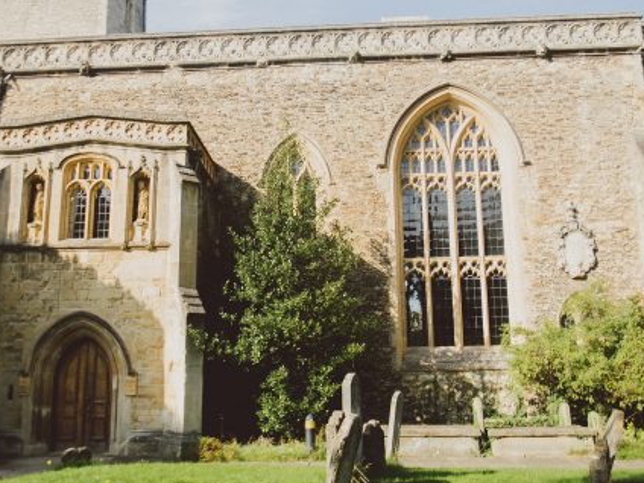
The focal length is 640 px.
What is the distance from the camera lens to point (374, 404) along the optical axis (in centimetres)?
1432

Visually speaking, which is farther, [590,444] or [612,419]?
[590,444]

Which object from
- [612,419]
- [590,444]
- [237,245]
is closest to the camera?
[612,419]

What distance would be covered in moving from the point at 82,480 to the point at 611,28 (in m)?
15.4

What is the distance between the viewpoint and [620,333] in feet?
41.2

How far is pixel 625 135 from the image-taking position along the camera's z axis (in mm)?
15451

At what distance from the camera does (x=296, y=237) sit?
528 inches

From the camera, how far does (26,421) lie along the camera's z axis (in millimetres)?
11682

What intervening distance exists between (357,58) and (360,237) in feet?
15.1

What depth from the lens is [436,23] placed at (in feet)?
52.9

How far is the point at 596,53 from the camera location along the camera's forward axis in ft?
52.3

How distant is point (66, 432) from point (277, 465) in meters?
4.60

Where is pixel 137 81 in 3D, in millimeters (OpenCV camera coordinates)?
(-4757, -4132, 16096)

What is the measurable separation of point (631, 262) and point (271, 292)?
8.41m

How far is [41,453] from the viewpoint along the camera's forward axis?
1171 centimetres

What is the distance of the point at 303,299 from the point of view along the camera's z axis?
12.5 m

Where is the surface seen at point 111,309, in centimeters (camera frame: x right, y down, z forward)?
(-388, 123, 1176)

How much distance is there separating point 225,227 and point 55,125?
4369mm

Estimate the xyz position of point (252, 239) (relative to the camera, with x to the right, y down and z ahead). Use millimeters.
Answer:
(-1460, -63, 13378)

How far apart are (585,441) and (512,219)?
5.76 metres

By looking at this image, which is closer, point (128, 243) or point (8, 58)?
point (128, 243)

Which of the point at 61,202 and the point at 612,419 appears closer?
the point at 612,419

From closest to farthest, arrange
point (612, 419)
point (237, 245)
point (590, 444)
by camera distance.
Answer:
point (612, 419) → point (590, 444) → point (237, 245)
